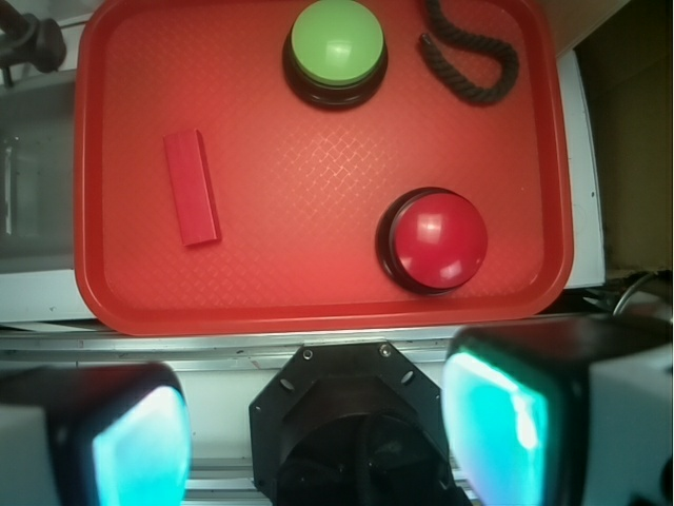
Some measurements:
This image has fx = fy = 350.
> the tray at (316, 312) further than 13 centimeters from cam
yep
> Distance between the point at (384, 222) and the tray at (316, 312) please
Answer in centimetres.
9.0
> distance from camera to the point at (362, 110), in centimetres?
29.1
